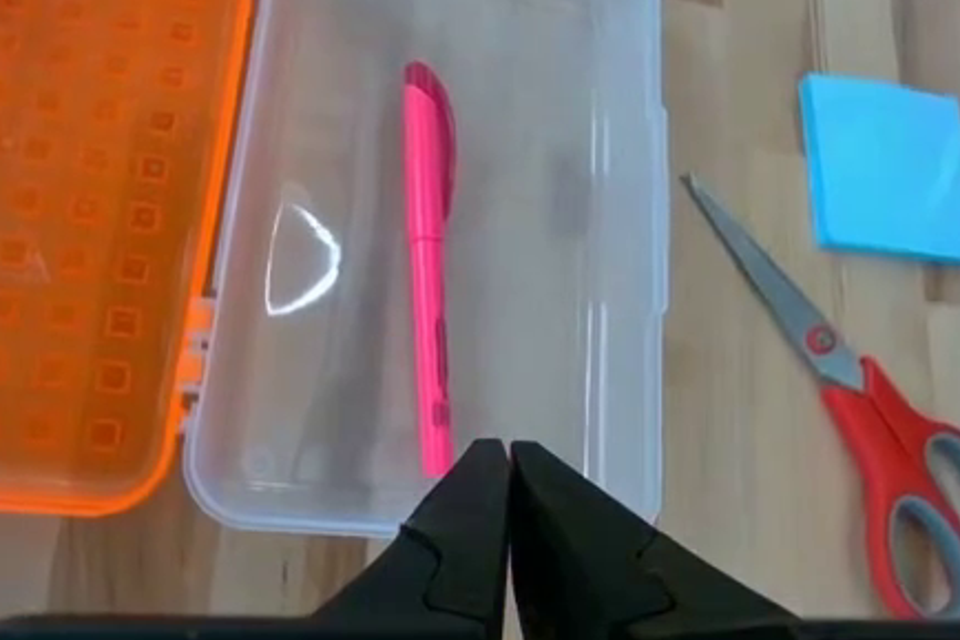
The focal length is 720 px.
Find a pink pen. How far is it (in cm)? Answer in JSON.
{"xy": [430, 235], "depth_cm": 23.5}
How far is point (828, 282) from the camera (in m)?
0.284
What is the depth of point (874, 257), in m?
0.291
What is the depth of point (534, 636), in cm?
8.8
